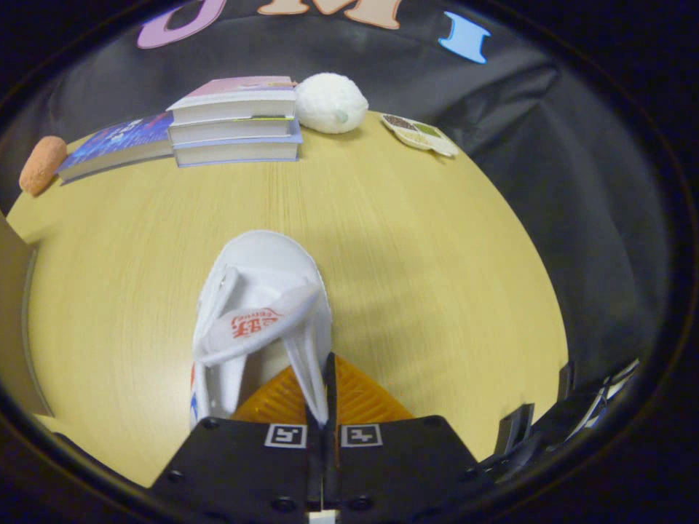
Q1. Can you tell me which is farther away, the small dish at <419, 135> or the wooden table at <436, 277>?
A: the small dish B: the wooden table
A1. A

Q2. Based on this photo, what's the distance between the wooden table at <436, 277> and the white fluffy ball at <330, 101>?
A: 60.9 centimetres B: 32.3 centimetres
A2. B

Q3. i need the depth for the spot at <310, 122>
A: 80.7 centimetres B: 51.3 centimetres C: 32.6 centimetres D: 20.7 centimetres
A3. C

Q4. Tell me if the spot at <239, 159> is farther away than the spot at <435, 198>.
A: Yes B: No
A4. B

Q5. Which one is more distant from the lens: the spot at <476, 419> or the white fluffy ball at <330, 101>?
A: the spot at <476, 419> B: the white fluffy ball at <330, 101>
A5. B

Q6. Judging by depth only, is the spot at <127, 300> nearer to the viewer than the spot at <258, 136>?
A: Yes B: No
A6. A

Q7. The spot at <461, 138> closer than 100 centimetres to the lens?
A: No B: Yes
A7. B

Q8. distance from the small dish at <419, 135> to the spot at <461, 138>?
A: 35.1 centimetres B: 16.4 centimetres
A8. A

